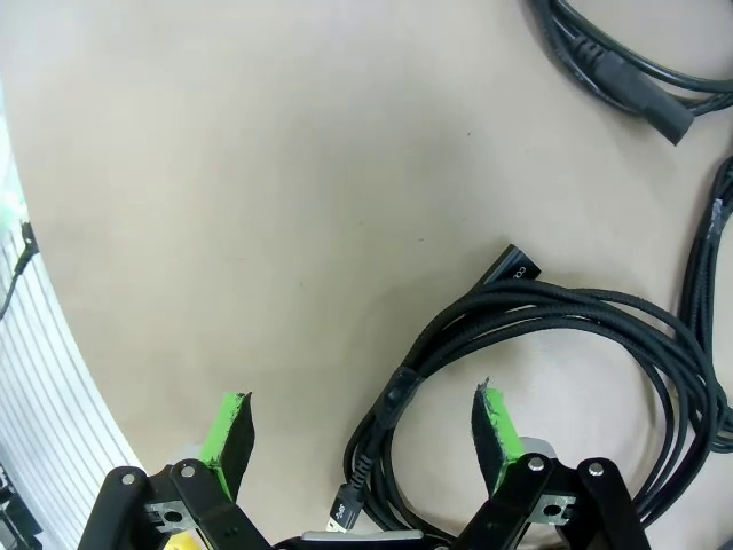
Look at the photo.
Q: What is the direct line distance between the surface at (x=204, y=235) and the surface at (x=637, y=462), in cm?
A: 25.1 cm
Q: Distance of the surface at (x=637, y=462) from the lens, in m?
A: 0.170 m
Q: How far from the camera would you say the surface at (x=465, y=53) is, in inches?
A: 6.3 in
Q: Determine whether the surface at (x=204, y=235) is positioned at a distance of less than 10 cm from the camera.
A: no
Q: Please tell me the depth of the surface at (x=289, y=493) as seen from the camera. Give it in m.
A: 0.203 m
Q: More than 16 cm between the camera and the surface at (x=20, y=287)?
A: yes
